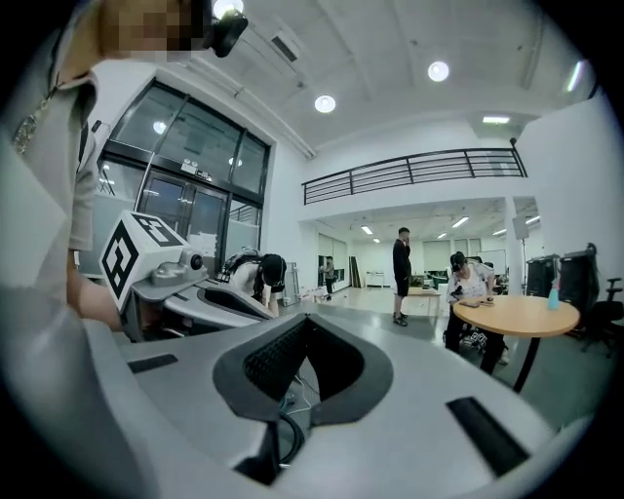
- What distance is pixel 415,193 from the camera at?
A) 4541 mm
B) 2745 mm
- B
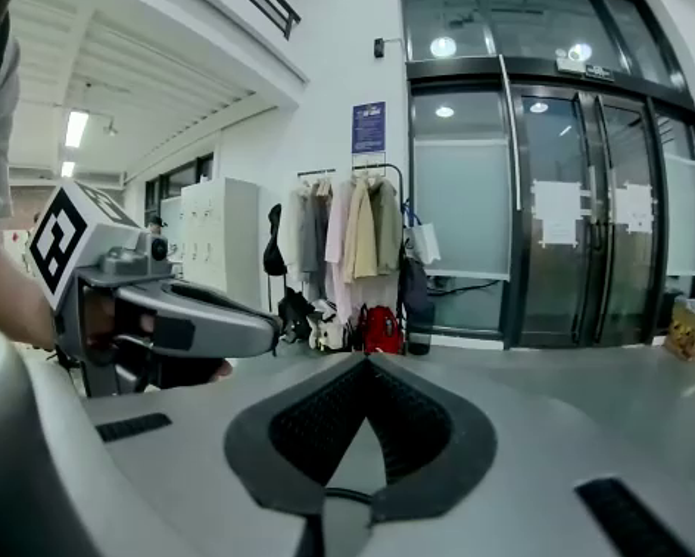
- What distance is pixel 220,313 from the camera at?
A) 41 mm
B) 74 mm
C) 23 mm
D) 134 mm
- D
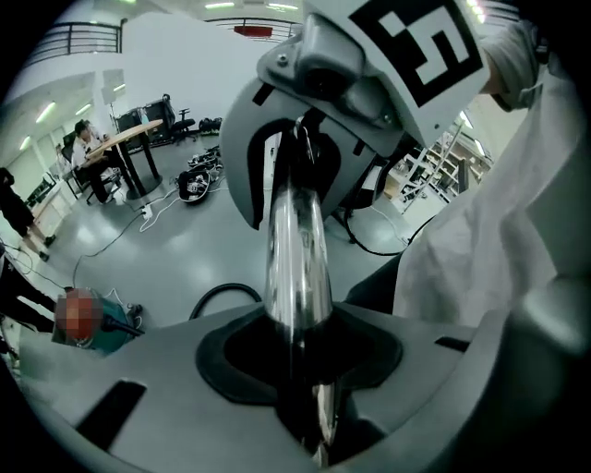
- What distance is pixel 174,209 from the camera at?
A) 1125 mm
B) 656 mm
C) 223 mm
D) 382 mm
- A
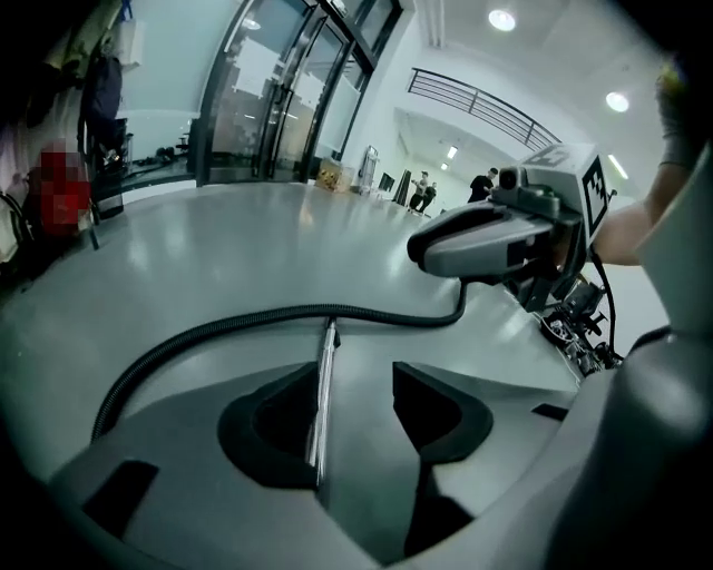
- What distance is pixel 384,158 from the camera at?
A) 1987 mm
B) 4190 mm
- B
